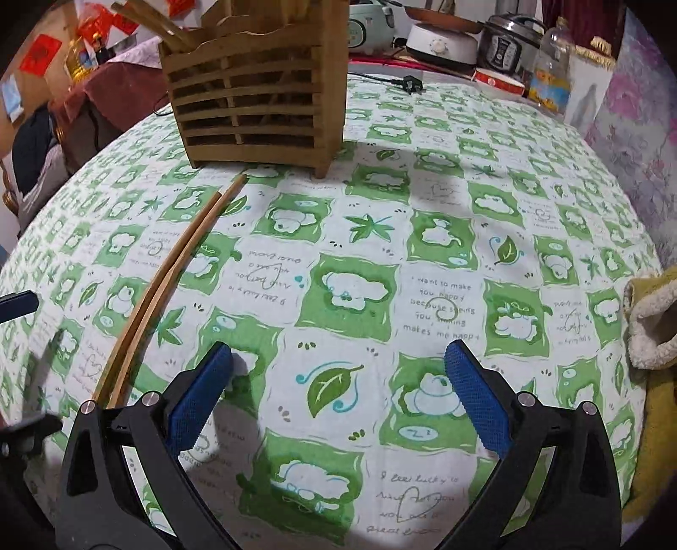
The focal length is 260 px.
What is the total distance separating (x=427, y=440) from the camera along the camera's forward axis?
85mm

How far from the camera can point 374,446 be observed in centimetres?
8.5

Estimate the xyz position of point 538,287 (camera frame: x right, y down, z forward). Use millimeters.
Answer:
(121, 11, 124)

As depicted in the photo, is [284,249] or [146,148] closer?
[284,249]

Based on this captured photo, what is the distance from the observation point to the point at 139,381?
9.6cm

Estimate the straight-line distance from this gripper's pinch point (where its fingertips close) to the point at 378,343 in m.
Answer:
0.024

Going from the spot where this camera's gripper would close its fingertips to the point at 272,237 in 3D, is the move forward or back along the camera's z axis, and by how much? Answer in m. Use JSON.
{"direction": "forward", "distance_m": 0.022}

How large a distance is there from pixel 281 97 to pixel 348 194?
8.4 centimetres

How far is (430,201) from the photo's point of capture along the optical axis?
168 mm

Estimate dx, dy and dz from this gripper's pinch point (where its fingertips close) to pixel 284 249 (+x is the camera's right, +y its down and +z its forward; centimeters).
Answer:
(-3.2, -4.9, 1.6)

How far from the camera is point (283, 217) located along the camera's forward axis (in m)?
0.161

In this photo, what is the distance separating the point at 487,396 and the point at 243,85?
0.722 feet

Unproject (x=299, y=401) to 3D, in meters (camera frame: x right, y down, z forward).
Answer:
(-0.016, 0.054, 0.097)

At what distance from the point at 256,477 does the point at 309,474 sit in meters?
0.022

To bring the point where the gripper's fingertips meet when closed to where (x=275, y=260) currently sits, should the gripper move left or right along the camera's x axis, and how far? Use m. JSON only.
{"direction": "left", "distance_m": 0.036}

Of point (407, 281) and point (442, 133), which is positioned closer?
point (407, 281)

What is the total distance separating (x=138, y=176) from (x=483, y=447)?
1.188 feet

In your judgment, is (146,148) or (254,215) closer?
(254,215)

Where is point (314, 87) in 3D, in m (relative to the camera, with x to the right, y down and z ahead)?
(-0.016, -0.115, 0.134)

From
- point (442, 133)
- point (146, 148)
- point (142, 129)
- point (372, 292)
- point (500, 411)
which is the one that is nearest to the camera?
point (500, 411)

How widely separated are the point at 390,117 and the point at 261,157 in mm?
168

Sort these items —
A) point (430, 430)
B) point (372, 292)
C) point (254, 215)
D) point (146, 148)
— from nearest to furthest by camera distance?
1. point (430, 430)
2. point (372, 292)
3. point (254, 215)
4. point (146, 148)

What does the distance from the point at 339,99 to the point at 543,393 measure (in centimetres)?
23.4

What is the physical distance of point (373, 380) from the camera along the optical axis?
0.102 m

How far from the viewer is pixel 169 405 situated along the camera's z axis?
0.062 m

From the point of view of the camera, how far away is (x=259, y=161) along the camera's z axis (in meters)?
0.192

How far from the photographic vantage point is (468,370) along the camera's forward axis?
0.276 feet
